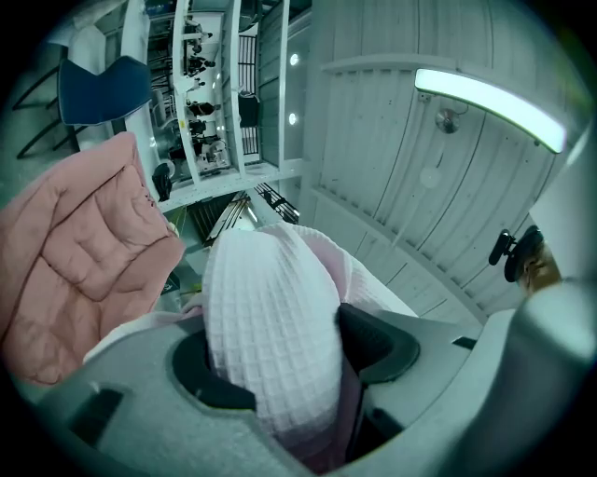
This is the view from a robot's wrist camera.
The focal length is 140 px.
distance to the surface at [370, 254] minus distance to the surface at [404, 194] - 0.64 metres
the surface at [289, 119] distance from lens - 1.91 metres
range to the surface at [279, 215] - 4.61 metres
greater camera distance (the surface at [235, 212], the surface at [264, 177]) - the surface at [235, 212]
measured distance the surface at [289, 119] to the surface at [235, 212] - 3.99 metres
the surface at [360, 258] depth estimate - 2.10 metres
